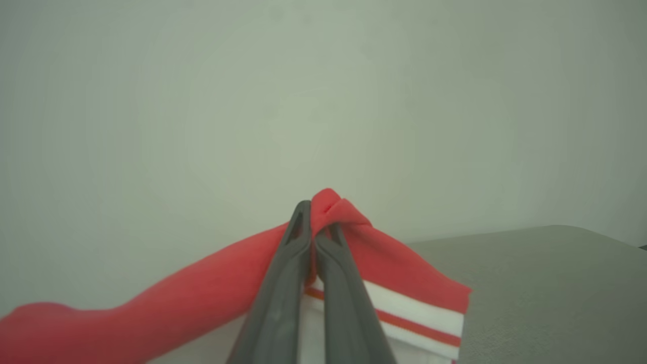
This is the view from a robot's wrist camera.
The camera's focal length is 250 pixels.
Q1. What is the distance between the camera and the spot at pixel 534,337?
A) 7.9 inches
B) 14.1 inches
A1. B) 14.1 inches

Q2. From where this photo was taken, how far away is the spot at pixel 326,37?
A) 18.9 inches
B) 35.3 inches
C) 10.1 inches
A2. A) 18.9 inches

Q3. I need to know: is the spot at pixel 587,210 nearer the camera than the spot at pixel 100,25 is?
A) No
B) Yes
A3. A) No

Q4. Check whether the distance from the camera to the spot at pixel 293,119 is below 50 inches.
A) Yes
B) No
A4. A) Yes

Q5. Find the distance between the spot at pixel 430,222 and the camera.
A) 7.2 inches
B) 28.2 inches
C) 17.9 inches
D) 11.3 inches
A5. B) 28.2 inches

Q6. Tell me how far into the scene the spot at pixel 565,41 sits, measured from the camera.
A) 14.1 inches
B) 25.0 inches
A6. B) 25.0 inches

